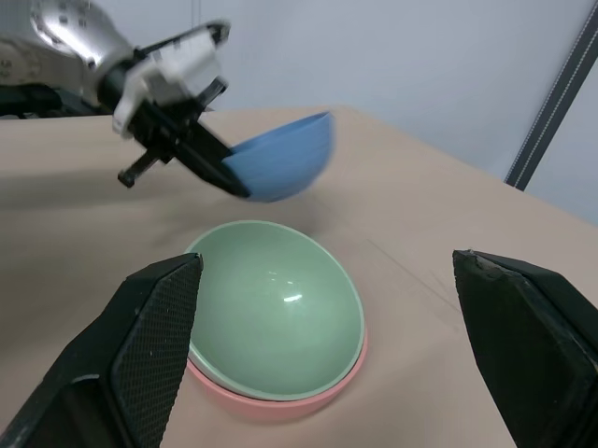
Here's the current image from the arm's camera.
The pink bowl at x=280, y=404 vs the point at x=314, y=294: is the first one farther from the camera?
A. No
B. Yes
A.
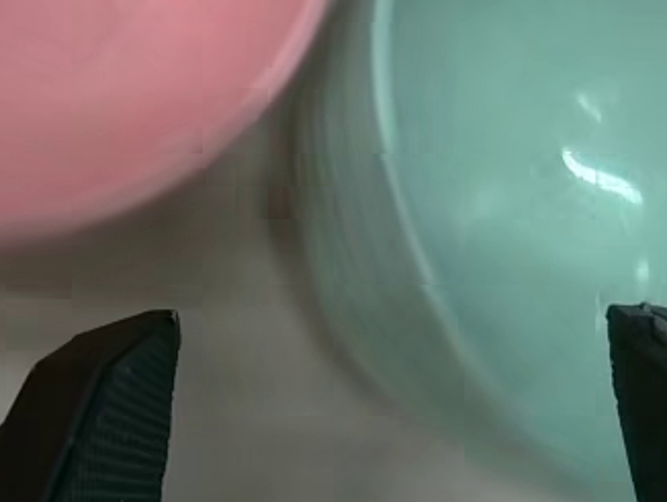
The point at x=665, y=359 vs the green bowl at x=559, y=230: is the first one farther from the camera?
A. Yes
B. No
B.
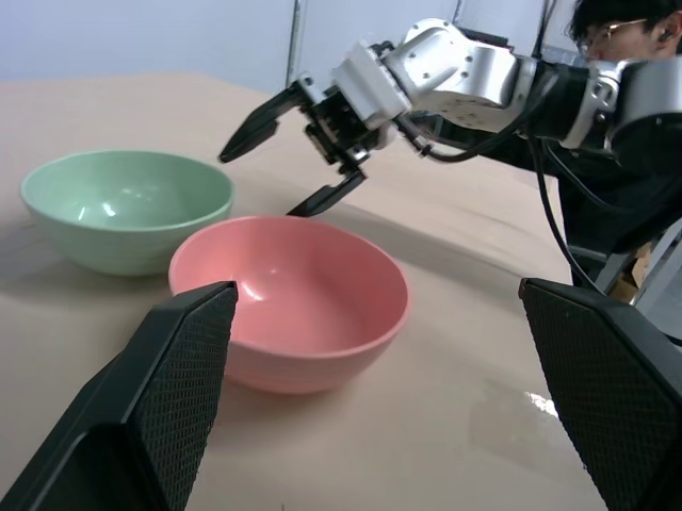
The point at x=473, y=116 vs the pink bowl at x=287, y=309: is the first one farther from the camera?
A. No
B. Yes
B.
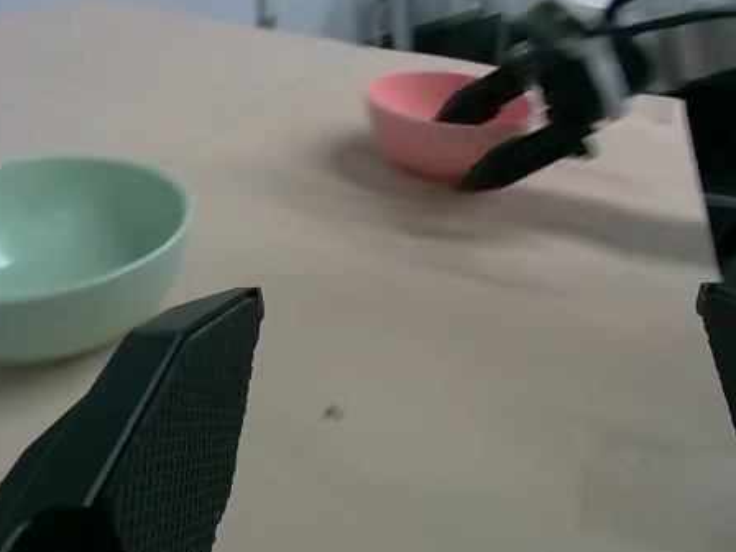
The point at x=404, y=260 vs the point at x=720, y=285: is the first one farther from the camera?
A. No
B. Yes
B.
